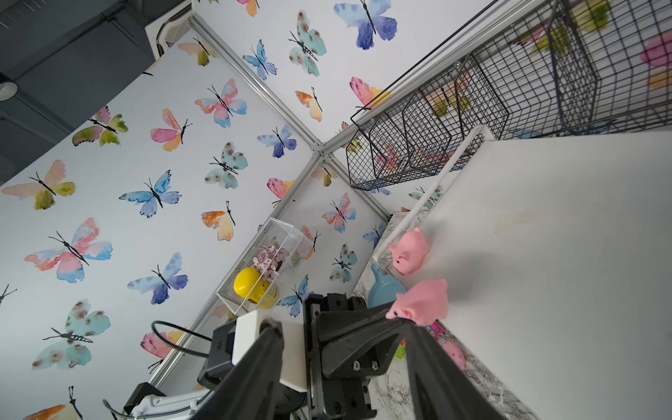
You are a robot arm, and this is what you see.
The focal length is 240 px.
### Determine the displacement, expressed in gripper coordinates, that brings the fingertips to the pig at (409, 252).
74 mm to the right, 62 mm down, 141 mm forward

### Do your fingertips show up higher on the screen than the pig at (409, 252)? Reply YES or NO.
NO

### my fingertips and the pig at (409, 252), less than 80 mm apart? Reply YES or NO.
NO

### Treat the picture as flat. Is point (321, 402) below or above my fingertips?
below

